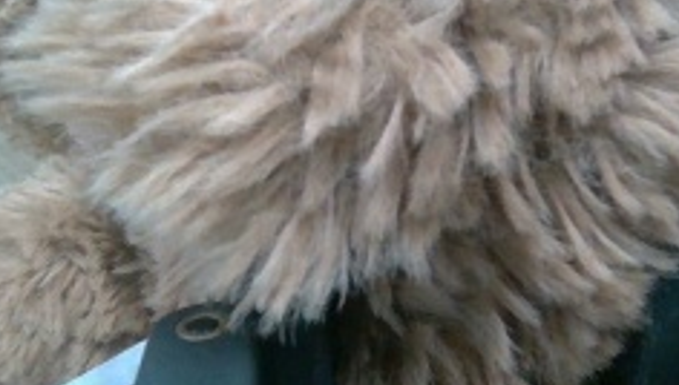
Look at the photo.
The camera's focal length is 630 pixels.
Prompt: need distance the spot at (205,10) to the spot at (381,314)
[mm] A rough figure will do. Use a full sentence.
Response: The spot at (205,10) and the spot at (381,314) are 41 mm apart.

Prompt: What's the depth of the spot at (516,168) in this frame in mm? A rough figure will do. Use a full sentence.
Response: The range from the camera to the spot at (516,168) is 68 mm.

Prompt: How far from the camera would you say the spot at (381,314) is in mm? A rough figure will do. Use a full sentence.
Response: Measured from the camera, the spot at (381,314) is 75 mm away.

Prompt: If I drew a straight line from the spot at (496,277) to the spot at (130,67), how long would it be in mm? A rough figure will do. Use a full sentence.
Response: As the crow flies, the spot at (496,277) to the spot at (130,67) is 49 mm.

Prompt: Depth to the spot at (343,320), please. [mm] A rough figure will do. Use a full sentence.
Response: The depth of the spot at (343,320) is 79 mm.

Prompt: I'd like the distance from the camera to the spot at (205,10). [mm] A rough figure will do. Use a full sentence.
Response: Measured from the camera, the spot at (205,10) is 73 mm away.

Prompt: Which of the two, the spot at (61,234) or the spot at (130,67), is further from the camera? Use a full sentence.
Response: When the spot at (61,234) and the spot at (130,67) are compared by camera distance, the farther is the spot at (61,234).

